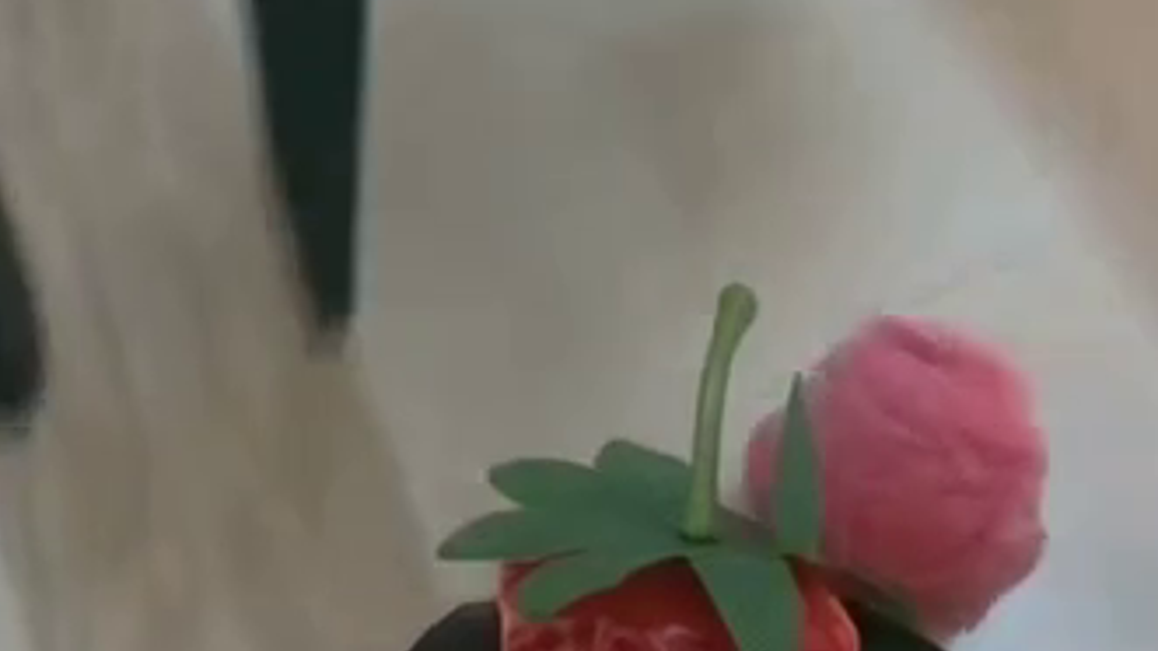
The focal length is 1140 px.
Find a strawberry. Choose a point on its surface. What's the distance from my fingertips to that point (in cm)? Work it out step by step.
Where the fingertips would meet: at (658, 638), depth ~ 10.9 cm
Strawberry: at (673, 621), depth ~ 9.1 cm
Forward = object depth - fingertip depth = 9.1 - 10.9 = -1.8 cm
Right of the fingertips ~ -0.1 cm
Down from the fingertips ~ -0.4 cm
Straight-line distance = sqrt(forward**2 + right**2 + down**2) = sqrt((-1.8)**2 + (-0.1)**2 + (-0.4)**2) = 1.8 cm
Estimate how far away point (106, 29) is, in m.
0.16
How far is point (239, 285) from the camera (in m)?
0.15
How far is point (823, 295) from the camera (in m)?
0.14
